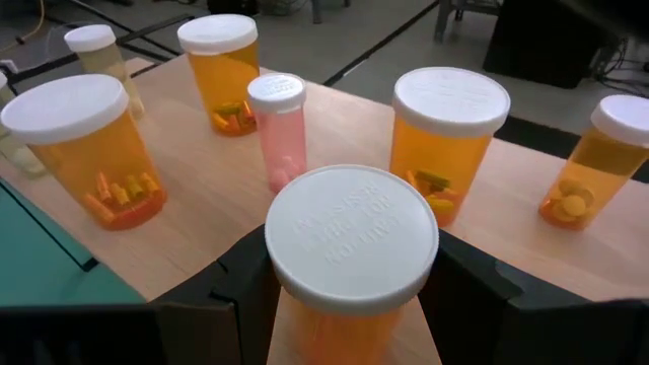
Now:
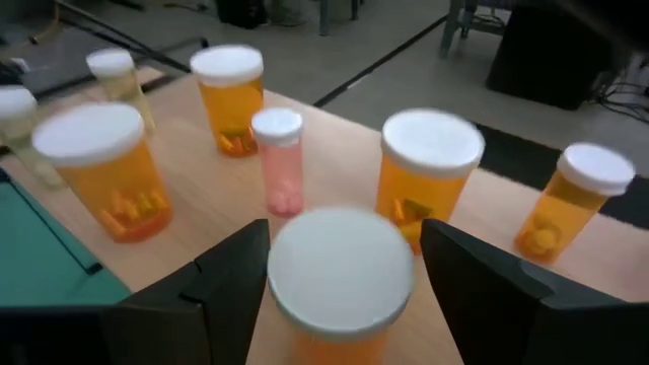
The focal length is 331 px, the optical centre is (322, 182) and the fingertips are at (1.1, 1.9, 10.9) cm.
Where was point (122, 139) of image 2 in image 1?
[102, 111]
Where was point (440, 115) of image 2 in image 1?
[457, 70]
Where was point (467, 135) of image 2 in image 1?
[490, 89]
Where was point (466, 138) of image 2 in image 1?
[489, 92]
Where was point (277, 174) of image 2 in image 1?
[277, 147]
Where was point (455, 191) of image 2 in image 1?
[478, 153]
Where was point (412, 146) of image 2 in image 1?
[428, 103]
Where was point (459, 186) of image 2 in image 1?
[483, 147]
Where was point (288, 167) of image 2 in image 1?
[289, 138]
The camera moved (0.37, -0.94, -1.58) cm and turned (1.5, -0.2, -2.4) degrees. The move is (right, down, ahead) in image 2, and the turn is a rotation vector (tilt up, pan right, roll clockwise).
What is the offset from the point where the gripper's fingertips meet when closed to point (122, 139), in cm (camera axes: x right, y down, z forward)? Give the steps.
Match in image 1: (102, 111)
Lens distortion: small
Corrected for the turn = (102, 111) rotated by (-1.5, 0.2, 2.4) degrees = (108, 111)
Shift in y = 111 − 139 = -28 px
Pixels from centre = 111 − 182 = -71 px
Depth = (focal length × move down − pixels from centre × move ahead) ÷ shift = (331 × (-0.94) − (-71) × (-1.58)) ÷ (-28) = (-311.14 − 112.18) ÷ (-28) = -423.32 ÷ (-28) = 15.1 cm
Right of the camera = (x − centre x) × depth ÷ focal length = (122 − 322) × 15.1 ÷ 331 = -9.1 cm
Down from the camera = (y − centre y) × depth ÷ focal length = (139 − 182) × 15.1 ÷ 331 = -2.0 cm
Offset = (right, down, depth) − fingertips = (-9.1, -2.0, 15.1) − (1.1, 1.9, 10.9) = (-10.2, -3.9, 4.2) cm
Is that point where the fingertips would close? no
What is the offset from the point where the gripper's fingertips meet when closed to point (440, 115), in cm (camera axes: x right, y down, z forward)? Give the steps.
Match in image 1: (457, 70)
Lens distortion: small
Corrected for the turn = (457, 70) rotated by (-1.5, 0.2, 2.4) degrees = (462, 85)
Shift in y = 85 − 115 = -30 px
Pixels from centre = 85 − 182 = -97 px
Depth = (focal length × move down − pixels from centre × move ahead) ÷ shift = (331 × (-0.94) − (-97) × (-1.58)) ÷ (-30) = (-311.14 − 153.26) ÷ (-30) = -464.4 ÷ (-30) = 15.5 cm
Right of the camera = (x − centre x) × depth ÷ focal length = (440 − 322) × 15.5 ÷ 331 = 5.5 cm
Down from the camera = (y − centre y) × depth ÷ focal length = (115 − 182) × 15.5 ÷ 331 = -3.1 cm
Offset = (right, down, depth) − fingertips = (5.5, -3.1, 15.5) − (1.1, 1.9, 10.9) = (4.4, -5.0, 4.6) cm
Is that point where the fingertips would close? no
